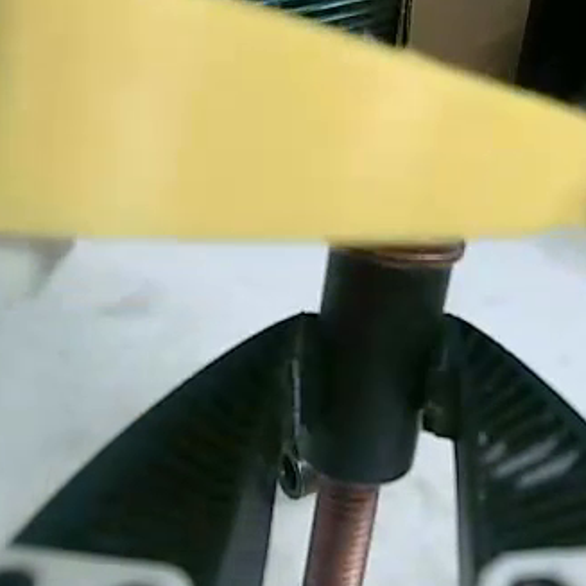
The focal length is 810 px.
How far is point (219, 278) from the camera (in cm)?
32.9
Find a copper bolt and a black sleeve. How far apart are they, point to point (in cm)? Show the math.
Copper bolt: at (339, 565), depth: about 13.7 cm
Black sleeve: at (370, 387), depth: about 12.5 cm
Difference across the image: about 3.3 cm
Depth difference = 13.7 - 12.5 = 1.2 cm
Straight-line distance = sqrt(difference across the image^2 + depth difference^2) = sqrt(3.3^2 + 1.2^2) = 3.5 cm
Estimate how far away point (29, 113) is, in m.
0.07
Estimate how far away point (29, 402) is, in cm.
25.6
